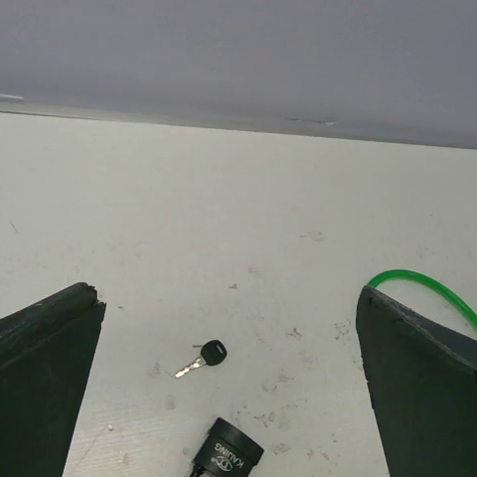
which way should the gripper go, right or left, to give the black-headed key at (204, 358) more room?
[A] right
[B] left
A
Assuming the small black padlock at (227, 455) stays put, should the black-headed key at (204, 358) be carried down or up in the picture to reach it?
[A] down
[B] up
A
Would the gripper's fingertips be short of the black-headed key at (204, 358) after a 0.08 meters push forward?
[A] Yes
[B] No
A
